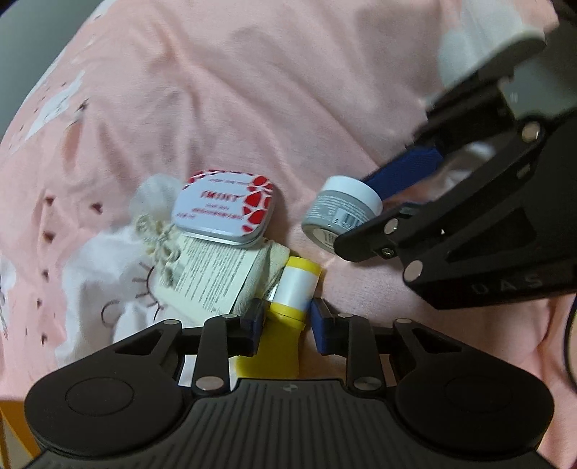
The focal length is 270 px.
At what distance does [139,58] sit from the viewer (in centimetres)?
15.1

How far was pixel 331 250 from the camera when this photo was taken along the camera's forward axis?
6.12 inches

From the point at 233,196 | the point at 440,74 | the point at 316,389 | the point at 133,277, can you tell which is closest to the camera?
the point at 316,389

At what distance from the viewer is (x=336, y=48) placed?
0.118m

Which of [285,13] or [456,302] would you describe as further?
[285,13]

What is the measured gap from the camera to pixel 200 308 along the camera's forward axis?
15.6 cm

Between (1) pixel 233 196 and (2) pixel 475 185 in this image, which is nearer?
(2) pixel 475 185

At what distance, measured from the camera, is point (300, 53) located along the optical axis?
12.5cm

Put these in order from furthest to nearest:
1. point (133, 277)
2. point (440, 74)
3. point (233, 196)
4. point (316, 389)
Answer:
1. point (133, 277)
2. point (233, 196)
3. point (440, 74)
4. point (316, 389)

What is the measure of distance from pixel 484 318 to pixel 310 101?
6.20 inches

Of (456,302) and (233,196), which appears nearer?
(456,302)

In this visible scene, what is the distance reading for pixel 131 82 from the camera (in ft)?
0.502

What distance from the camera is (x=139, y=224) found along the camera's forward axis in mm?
179

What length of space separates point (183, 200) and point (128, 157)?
0.071 metres

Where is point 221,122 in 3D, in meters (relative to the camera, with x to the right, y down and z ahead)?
(-0.045, -0.078, 0.163)

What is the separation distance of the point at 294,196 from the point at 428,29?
132 millimetres

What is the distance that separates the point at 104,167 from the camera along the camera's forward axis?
0.551 feet

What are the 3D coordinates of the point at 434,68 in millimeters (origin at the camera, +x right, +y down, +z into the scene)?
(76, -90, 105)

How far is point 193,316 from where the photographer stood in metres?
0.156

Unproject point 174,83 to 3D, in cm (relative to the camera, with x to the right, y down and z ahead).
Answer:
(-8.3, -11.2, 15.6)

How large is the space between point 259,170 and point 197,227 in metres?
0.055

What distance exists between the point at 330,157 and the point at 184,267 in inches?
4.52
